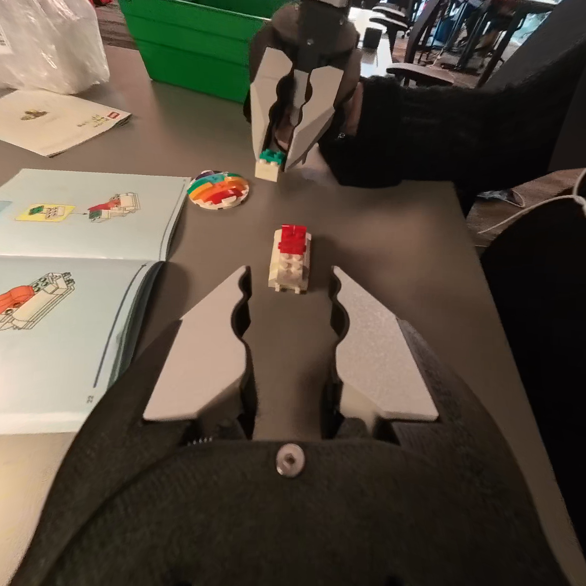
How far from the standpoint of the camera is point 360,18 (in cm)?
161.2

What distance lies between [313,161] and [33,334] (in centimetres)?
32.1

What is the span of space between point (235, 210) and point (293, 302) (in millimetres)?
124

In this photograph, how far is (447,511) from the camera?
1.72 inches

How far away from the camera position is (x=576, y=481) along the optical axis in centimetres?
14.7

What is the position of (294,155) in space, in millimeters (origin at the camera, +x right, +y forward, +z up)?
(1, 184, 103)

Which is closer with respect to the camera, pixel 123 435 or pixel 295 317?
pixel 123 435

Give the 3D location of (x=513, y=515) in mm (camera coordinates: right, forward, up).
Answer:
(41, 46, -42)

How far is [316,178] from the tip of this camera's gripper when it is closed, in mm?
198

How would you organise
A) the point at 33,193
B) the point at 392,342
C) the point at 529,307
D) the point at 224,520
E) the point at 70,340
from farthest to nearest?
the point at 33,193, the point at 529,307, the point at 70,340, the point at 392,342, the point at 224,520

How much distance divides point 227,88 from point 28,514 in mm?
511

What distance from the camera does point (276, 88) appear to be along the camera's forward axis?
194 mm

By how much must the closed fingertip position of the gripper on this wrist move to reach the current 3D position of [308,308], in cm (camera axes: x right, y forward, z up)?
(1.2, 4.3, -2.8)

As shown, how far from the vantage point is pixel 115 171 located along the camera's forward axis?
274mm

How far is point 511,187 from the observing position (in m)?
0.340

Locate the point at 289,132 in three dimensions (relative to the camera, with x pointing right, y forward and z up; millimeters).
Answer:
(-4, 259, 169)

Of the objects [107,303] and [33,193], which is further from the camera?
[33,193]

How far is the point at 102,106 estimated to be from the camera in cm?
34.4

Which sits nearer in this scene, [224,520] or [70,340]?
[224,520]

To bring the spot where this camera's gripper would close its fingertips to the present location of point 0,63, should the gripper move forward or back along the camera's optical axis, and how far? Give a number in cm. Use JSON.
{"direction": "forward", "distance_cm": 17.0}

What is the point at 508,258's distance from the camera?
230 millimetres

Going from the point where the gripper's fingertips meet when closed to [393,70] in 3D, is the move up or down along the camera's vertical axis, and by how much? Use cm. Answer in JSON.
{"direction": "up", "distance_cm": 79.8}

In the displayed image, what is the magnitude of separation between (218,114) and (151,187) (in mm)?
201

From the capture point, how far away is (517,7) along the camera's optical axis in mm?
2625

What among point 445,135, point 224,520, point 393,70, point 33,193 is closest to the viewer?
point 224,520

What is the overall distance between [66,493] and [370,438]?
6.8 centimetres

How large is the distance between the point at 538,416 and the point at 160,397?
0.778 ft
